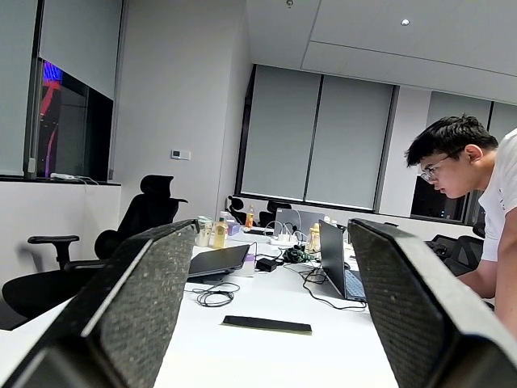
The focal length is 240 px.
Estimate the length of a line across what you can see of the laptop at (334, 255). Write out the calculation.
Actual span ≈ 34.4 cm
Endpoints: (320, 219), (352, 300)
Apparent span = √((352 − 320)² + (300 − 219)²) = 87 px
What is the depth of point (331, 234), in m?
0.91
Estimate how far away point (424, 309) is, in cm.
5.5
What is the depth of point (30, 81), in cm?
134.5
